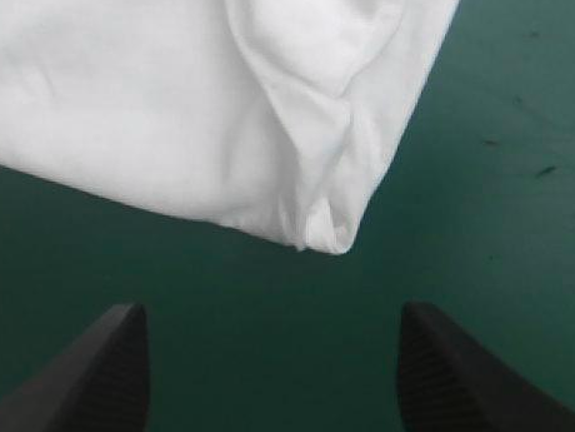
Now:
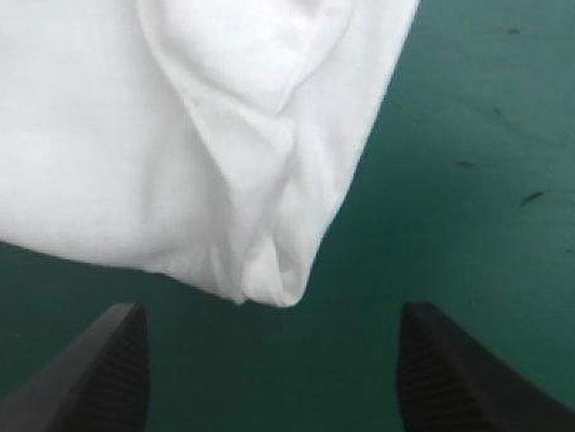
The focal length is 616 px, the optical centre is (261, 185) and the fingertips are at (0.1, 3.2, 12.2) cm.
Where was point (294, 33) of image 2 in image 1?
[355, 33]
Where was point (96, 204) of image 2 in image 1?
[183, 168]
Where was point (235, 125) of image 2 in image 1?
[305, 105]
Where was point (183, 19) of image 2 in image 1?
[267, 20]
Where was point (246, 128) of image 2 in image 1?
[314, 107]
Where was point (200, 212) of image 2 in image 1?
[270, 175]
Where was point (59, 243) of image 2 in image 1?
[152, 199]
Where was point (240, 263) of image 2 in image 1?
[304, 216]
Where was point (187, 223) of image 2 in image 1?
[259, 183]
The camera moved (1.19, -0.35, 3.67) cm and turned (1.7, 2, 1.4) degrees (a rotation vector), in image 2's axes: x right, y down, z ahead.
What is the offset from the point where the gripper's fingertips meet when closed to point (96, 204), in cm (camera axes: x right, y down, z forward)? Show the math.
In image 1: (183, 168)
Lens distortion: small
Without the rotation = (183, 168) rotated by (-1.7, -2, -1.4) degrees = (161, 188)
Disparity in x = 161 - 96 = 65 px
Pixels from centre = 161 - 261 = -100 px
Depth = (focal length * move right - pixels from centre * move ahead) / disparity = (616 * 1.19 - (-100) * 3.67) / 65 = (733.04 - (-367)) / 65 = 1100.04 / 65 = 16.9 cm
Right of the camera = (x - centre x) * depth / focal length = (96 - 261) * 16.9 / 616 = -4.5 cm
Down from the camera = (y - centre y) * depth / focal length = (204 - 185) * 16.9 / 616 = 0.5 cm
Offset = (right, down, depth) - fingertips = (-4.5, 0.5, 16.9) - (0.1, 3.2, 12.2) = (-4.6, -2.7, 4.7) cm
If I closed now, would that point be between the fingertips? no
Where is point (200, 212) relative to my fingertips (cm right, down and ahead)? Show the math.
In image 1: (270, 175)
Lens distortion: small
Without the rotation = (270, 175) rotated by (-1.7, -2, -1.4) degrees = (248, 193)
Disparity in x = 248 - 200 = 48 px
Pixels from centre = 248 - 261 = -13 px
Depth = (focal length * move right - pixels from centre * move ahead) / disparity = (616 * 1.19 - (-13) * 3.67) / 48 = (733.04 - (-47.71)) / 48 = 780.75 / 48 = 16.3 cm
Right of the camera = (x - centre x) * depth / focal length = (200 - 261) * 16.3 / 616 = -1.6 cm
Down from the camera = (y - centre y) * depth / focal length = (212 - 185) * 16.3 / 616 = 0.7 cm
Offset = (right, down, depth) - fingertips = (-1.6, 0.7, 16.3) - (0.1, 3.2, 12.2) = (-1.7, -2.5, 4.1) cm
If I closed now, would that point be between the fingertips? no
